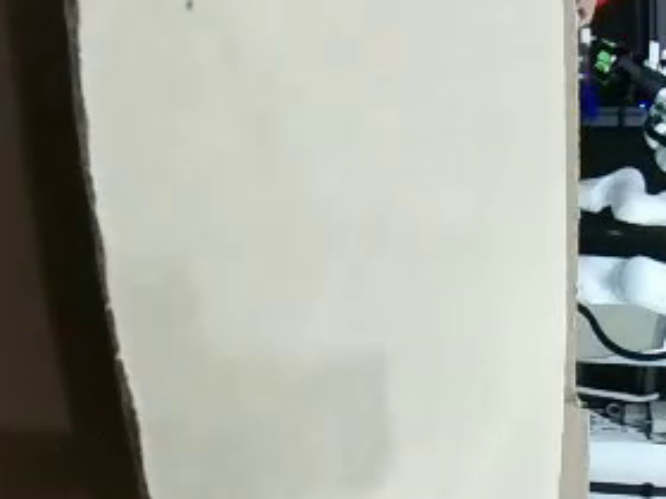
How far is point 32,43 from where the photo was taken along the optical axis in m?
0.17

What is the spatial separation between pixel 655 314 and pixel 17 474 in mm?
2023

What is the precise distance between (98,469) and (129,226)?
0.11 meters

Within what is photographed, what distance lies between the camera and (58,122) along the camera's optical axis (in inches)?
6.89

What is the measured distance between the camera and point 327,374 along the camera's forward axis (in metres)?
0.14

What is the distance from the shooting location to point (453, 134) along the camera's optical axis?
0.15 metres

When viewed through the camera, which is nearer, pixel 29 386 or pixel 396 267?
pixel 396 267

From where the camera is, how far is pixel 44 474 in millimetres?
170

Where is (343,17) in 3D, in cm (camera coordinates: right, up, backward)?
(0.1, 3.6, -12.9)

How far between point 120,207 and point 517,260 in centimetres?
10.1

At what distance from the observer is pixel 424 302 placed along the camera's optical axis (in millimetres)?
153

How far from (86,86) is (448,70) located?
0.07m

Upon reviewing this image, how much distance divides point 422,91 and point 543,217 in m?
0.05

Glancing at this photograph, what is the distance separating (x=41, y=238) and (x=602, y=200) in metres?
2.69

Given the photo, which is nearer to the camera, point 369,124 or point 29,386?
point 369,124

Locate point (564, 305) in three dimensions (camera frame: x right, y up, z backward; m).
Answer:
(0.055, -0.013, -0.200)

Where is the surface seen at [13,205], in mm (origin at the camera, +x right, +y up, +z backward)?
(-63, 9, -162)

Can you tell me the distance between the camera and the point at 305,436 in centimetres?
13.2

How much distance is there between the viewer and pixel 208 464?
11.7 centimetres

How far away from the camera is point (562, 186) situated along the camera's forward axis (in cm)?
19.2
